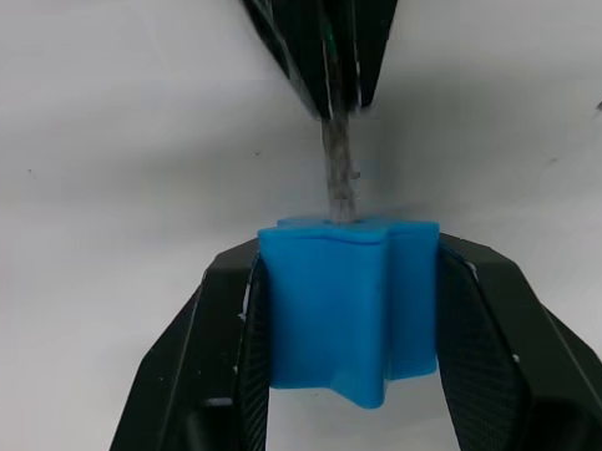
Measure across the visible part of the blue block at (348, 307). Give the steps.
Real span ≈ 2.8 cm
Edge pixels: (347, 397), (349, 224)
Apparent span = √((349 − 347)² + (397 − 224)²) = 173 px
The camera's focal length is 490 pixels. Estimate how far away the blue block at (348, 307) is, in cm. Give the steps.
Distance from the camera = focal length × real span / apparent span = 490 × 2.8 / 173 = 7.9 cm
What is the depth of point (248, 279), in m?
0.08
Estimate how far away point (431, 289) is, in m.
0.09
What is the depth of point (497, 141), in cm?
10.9
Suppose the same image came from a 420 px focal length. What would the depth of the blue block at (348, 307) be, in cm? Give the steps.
Distance from the camera = focal length × real span / apparent span = 420 × 2.8 / 173 = 6.8 cm
